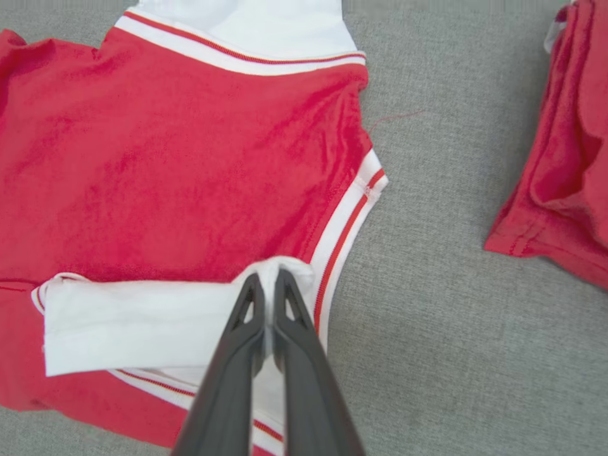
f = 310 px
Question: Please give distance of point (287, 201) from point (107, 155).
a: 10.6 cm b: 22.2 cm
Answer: a

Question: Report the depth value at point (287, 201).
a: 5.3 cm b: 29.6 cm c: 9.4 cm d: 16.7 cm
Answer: d

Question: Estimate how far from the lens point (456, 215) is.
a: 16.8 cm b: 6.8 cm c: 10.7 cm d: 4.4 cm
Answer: a

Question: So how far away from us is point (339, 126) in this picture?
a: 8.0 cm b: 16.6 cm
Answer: b

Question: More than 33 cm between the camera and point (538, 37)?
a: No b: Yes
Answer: a

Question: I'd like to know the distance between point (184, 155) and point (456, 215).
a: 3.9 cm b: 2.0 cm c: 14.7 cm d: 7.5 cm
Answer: c

